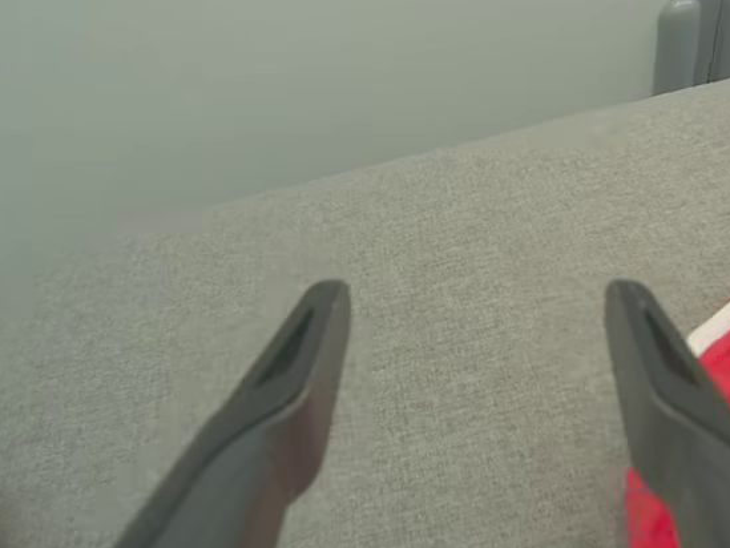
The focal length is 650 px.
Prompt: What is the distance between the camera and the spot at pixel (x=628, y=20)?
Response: approx. 58.4 cm

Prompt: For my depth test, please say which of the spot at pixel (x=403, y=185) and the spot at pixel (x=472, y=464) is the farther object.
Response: the spot at pixel (x=403, y=185)

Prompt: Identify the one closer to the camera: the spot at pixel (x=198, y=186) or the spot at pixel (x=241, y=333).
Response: the spot at pixel (x=241, y=333)

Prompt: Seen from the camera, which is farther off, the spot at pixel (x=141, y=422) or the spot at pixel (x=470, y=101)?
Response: the spot at pixel (x=470, y=101)

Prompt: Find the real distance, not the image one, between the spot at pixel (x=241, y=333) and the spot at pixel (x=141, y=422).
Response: approx. 5.0 cm

